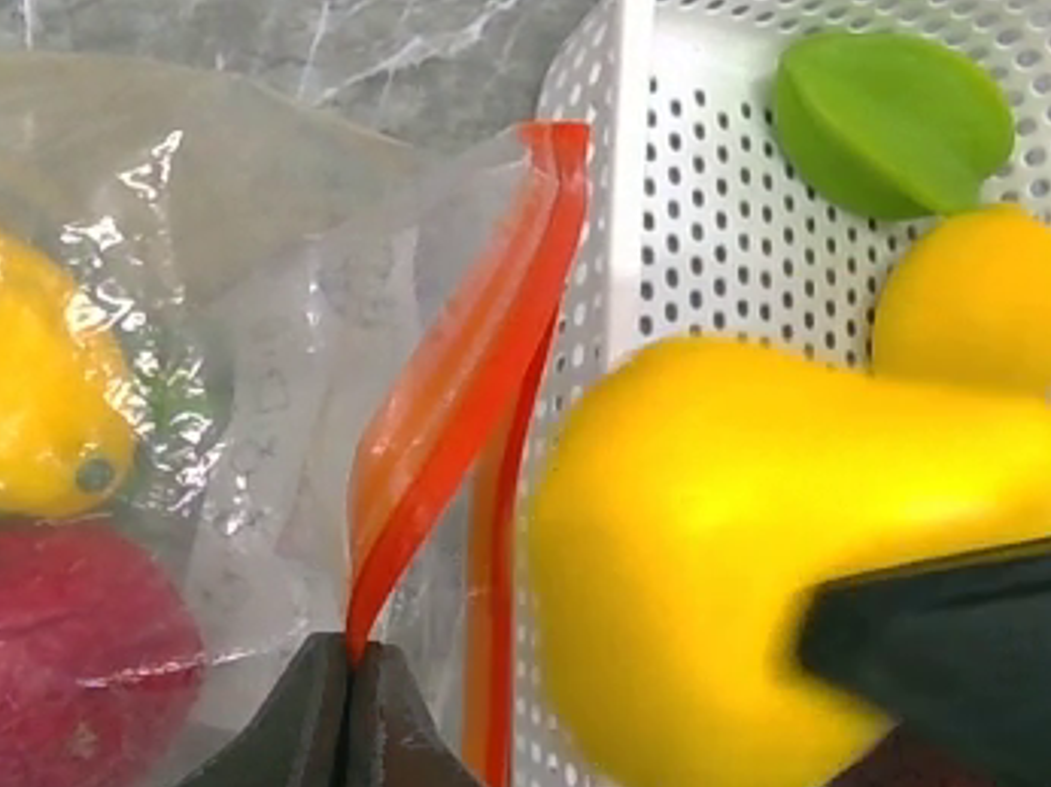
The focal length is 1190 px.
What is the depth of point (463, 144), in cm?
37.7
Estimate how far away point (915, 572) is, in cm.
15.4
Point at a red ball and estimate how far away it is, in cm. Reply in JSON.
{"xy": [37, 673], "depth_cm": 25.8}
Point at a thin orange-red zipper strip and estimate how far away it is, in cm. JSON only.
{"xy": [457, 387], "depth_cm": 14.1}
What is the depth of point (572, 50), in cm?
35.7
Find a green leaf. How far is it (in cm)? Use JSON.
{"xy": [891, 120], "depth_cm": 39.9}
